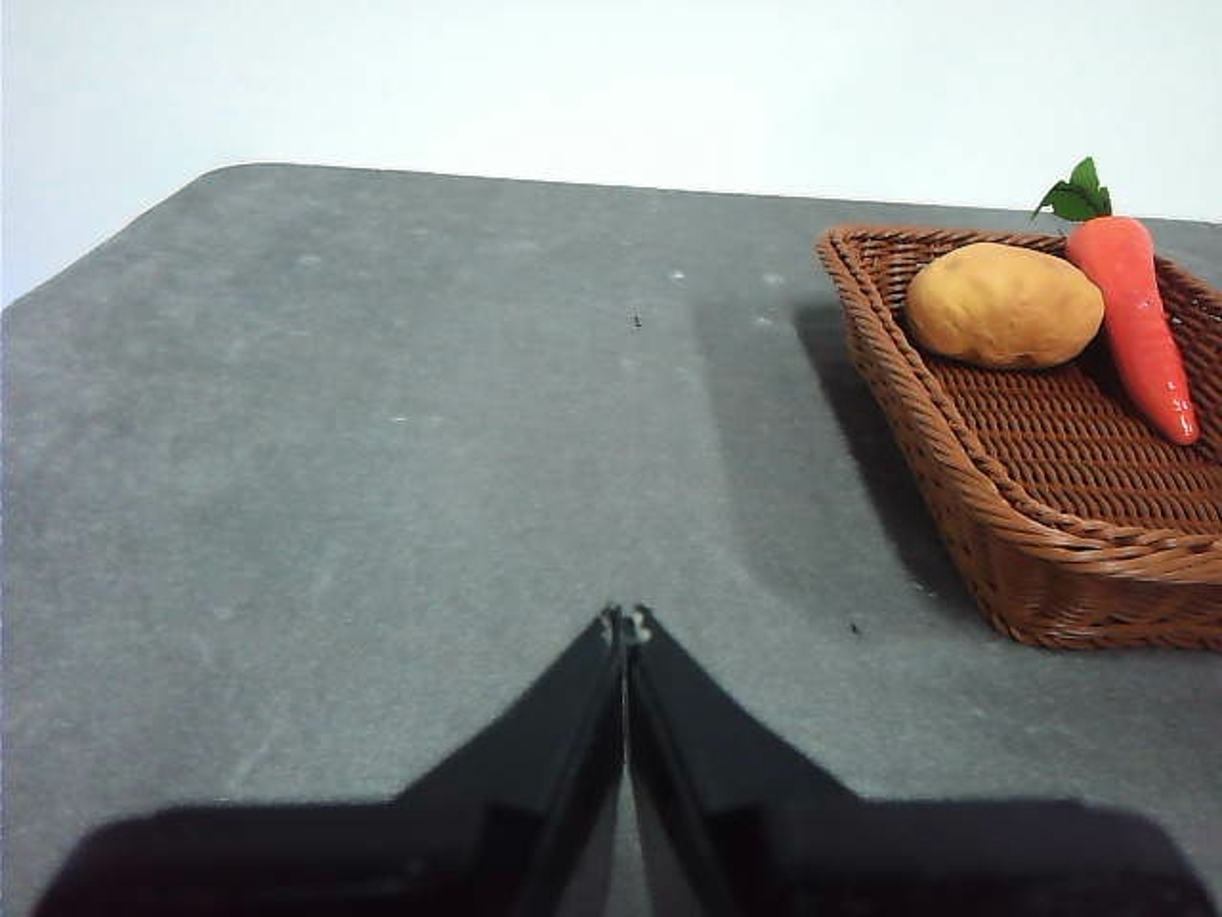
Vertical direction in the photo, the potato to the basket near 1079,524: down.
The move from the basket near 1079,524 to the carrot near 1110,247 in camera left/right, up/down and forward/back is 11.8 cm right, 12.8 cm up and 19.7 cm forward.
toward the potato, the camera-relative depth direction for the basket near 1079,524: farther
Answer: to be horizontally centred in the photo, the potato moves left.
